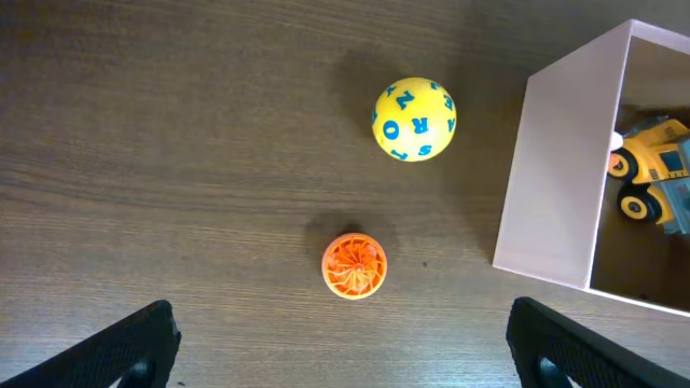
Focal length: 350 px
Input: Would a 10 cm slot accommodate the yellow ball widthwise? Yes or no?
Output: Yes
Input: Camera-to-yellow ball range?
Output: 25.2 cm
